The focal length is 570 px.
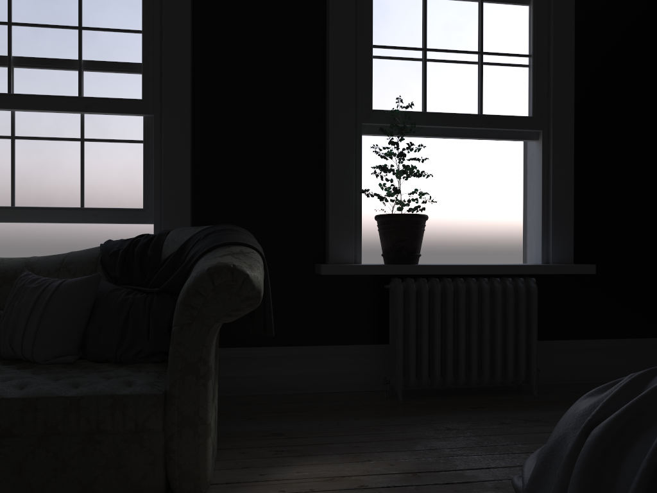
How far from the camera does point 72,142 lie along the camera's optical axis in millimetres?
3764

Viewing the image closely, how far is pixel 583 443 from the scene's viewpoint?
1.63 metres

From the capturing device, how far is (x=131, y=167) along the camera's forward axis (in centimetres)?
383

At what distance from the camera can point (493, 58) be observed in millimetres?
4170

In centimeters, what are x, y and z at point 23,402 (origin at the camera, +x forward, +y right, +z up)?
(221, -118, -56)

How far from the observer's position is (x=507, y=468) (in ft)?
8.58

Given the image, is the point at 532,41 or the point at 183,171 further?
the point at 532,41

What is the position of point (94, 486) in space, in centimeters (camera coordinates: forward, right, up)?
(220, -90, -88)

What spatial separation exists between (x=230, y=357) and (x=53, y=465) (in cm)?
178

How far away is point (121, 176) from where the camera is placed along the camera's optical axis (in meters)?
3.82

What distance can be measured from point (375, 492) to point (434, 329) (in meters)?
1.64

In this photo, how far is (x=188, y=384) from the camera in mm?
2284

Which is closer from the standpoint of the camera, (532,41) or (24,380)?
(24,380)

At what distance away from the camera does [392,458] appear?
274 centimetres

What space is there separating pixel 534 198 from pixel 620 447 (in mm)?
3194

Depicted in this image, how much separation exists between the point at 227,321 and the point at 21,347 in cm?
115

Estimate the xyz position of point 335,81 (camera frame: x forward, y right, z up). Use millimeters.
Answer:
(3929, 51, 1215)

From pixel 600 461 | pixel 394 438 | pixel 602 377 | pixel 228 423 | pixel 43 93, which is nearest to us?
pixel 600 461

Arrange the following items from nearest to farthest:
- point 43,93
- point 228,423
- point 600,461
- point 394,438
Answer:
point 600,461 → point 394,438 → point 228,423 → point 43,93

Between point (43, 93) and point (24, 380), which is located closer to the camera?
point (24, 380)

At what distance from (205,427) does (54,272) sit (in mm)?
1461

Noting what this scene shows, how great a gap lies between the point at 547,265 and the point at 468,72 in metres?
1.50

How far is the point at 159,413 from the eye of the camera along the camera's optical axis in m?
2.28
